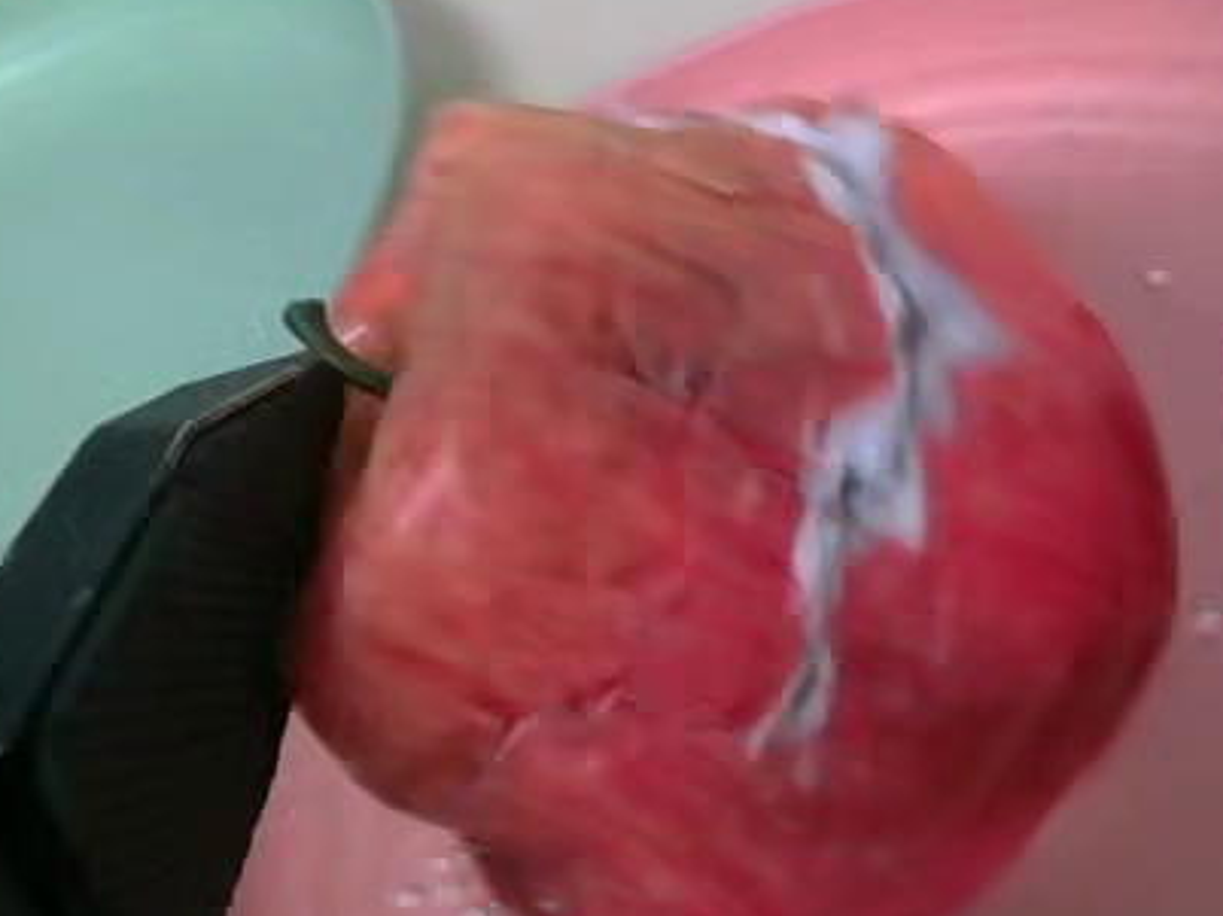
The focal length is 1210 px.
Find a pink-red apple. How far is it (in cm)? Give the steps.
Location: (716, 597)
Edges: (336, 538), (1172, 538)
Size in the image = 1172 - 336 = 836 px
Real size ~ 6.1 cm
Depth = focal length * real size / size in the image = 1210 * 6.1 / 836 = 8.8 cm
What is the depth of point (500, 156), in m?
0.10
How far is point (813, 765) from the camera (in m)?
0.08
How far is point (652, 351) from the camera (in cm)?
8.3
